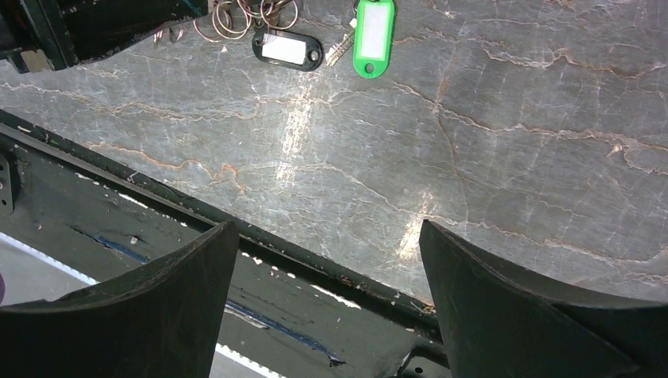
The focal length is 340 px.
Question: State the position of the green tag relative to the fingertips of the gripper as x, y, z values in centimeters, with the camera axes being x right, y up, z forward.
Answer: (2.3, 11.1, 5.7)

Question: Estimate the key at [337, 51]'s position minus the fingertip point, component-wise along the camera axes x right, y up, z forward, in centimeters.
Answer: (0.5, 10.6, 6.8)

